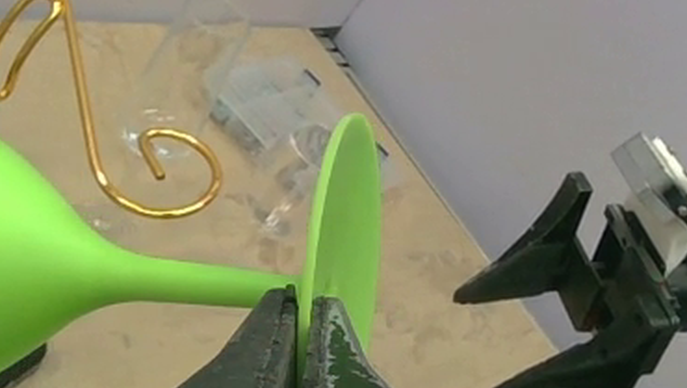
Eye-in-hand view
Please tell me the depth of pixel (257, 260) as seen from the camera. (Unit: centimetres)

It's 75.3 cm away.

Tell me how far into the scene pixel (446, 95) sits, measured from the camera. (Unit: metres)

I'd say 1.046 m.

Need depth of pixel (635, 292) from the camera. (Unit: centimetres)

About 46.7 cm from the camera.

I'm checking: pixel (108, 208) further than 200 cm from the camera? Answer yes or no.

No.

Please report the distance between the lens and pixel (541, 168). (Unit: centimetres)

Roughly 96.2 cm from the viewpoint.

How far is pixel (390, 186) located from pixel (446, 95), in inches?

Looks like 7.1 in.

